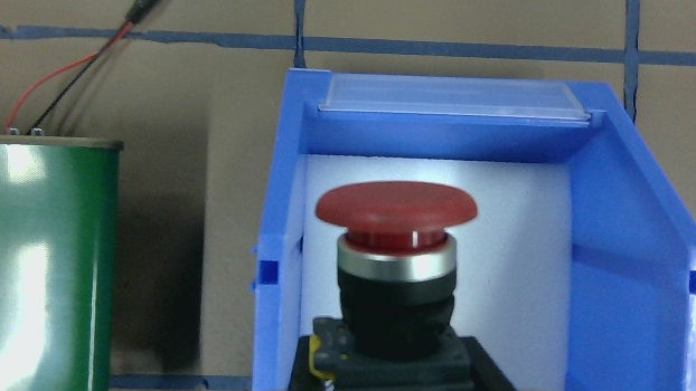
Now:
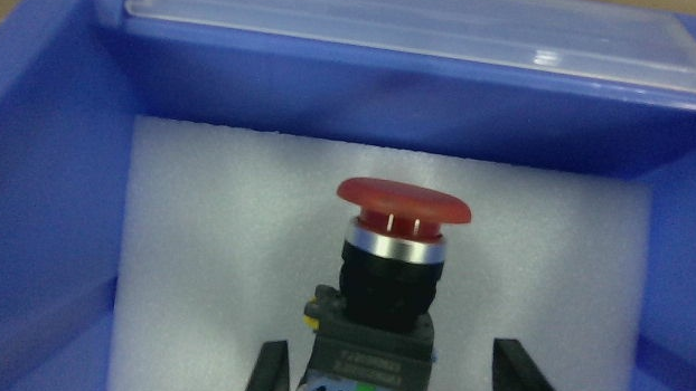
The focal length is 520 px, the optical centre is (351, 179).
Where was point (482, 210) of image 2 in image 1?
[484, 187]
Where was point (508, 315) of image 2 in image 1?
[503, 241]
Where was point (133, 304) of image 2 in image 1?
[311, 250]
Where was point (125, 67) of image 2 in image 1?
[311, 132]
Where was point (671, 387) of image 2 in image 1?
[588, 264]
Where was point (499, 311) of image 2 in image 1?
[498, 239]
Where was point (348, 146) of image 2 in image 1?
[412, 161]
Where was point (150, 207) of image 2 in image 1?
[316, 200]
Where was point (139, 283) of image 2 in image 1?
[313, 239]
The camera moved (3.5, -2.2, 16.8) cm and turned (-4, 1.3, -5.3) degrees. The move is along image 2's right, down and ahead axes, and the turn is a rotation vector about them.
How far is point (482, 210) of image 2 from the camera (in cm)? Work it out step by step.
In image 1: (484, 187)
Lens distortion: small
With the camera's turn undone = (484, 187) rotated by (4, -1.3, 5.3) degrees = (472, 162)
Disparity in y = 162 - 210 = -48 px
Pixels from centre = 162 - 179 = -17 px
Depth = (focal length × move down - pixels from centre × move ahead) / disparity = (520 × (-2.2) - (-17) × 16.8) / (-48) = (-1144 - (-285.6)) / (-48) = -858.4 / (-48) = 17.9 cm
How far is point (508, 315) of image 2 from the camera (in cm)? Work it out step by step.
In image 1: (503, 241)
Lens distortion: small
With the camera's turn undone = (503, 241) rotated by (4, -1.3, 5.3) degrees = (485, 217)
Disparity in y = 217 - 315 = -98 px
Pixels from centre = 217 - 179 = 38 px
Depth = (focal length × move down - pixels from centre × move ahead) / disparity = (520 × (-2.2) - 38 × 16.8) / (-98) = (-1144 - 638.4) / (-98) = -1782.4 / (-98) = 18.2 cm
